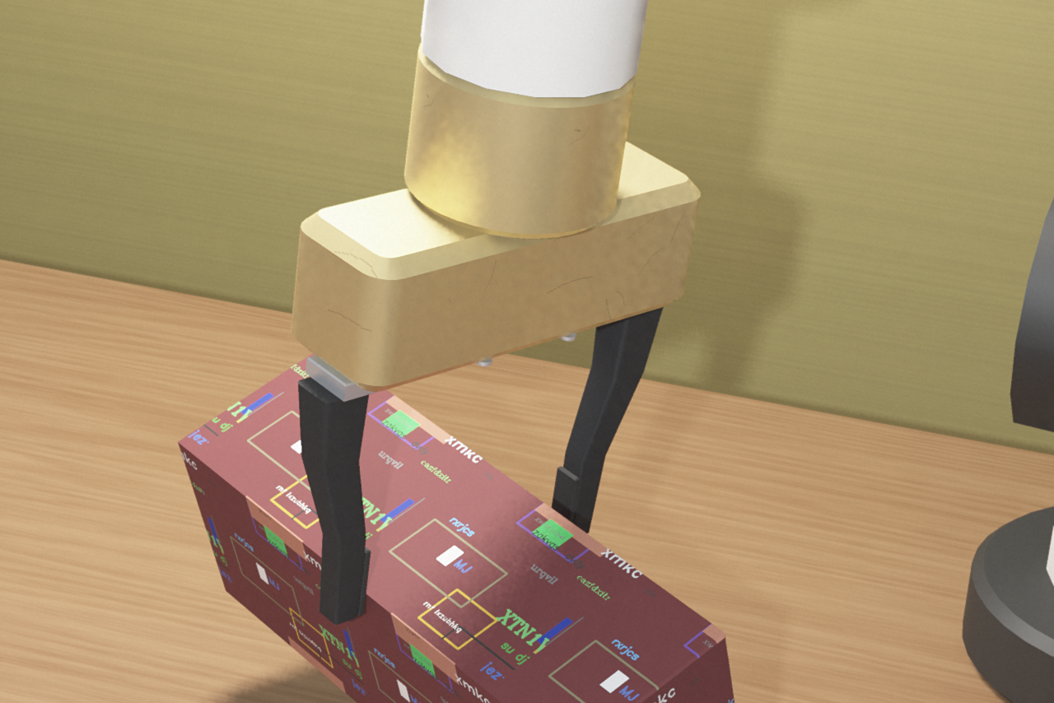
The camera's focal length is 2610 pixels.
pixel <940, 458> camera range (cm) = 114.2
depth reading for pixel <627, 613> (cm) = 79.4
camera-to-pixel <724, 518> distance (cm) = 108.1
